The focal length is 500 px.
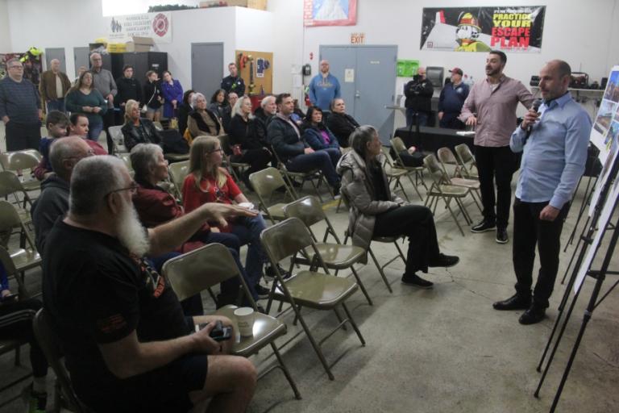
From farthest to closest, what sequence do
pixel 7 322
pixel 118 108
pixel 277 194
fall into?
pixel 118 108, pixel 277 194, pixel 7 322

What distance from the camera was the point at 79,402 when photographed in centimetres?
179

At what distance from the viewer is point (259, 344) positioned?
7.21 feet

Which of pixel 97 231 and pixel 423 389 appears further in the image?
pixel 423 389

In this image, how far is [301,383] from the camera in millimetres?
2650

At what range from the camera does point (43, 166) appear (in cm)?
438

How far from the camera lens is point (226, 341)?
6.96ft

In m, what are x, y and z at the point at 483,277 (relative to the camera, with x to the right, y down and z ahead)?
(1.43, 0.58, 4.10)

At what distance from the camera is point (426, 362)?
9.39 feet

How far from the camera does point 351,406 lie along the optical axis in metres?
2.47

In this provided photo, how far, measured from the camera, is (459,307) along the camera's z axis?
3549 millimetres

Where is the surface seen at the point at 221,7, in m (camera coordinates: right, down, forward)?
(-2.00, -4.51, 11.30)

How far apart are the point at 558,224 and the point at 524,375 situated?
0.94 m

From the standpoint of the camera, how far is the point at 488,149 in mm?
4887

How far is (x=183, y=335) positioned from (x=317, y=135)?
482 cm

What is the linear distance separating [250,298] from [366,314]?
1.14 meters

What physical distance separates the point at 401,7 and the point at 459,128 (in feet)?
9.84

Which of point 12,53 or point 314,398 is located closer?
point 314,398

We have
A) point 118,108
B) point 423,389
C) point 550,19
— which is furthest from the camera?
point 118,108

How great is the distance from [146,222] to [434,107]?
8.20 metres

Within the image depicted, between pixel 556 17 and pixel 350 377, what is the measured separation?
8.58m

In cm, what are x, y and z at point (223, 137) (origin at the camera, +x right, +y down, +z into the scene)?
(-113, -90, 653)

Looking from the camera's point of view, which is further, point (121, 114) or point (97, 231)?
point (121, 114)
